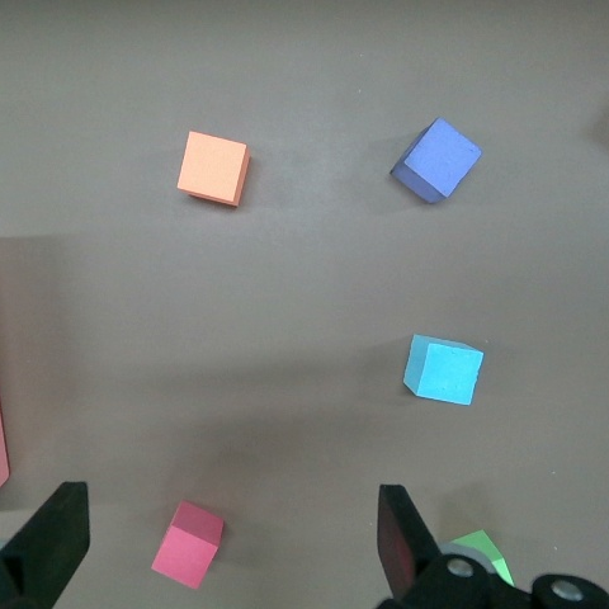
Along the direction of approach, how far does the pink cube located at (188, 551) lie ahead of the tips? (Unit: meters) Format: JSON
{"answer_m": 0.360}
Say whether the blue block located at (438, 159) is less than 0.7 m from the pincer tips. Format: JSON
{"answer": true}
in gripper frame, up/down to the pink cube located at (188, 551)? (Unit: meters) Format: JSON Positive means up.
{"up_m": -0.239}
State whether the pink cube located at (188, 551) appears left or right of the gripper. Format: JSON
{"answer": "left"}
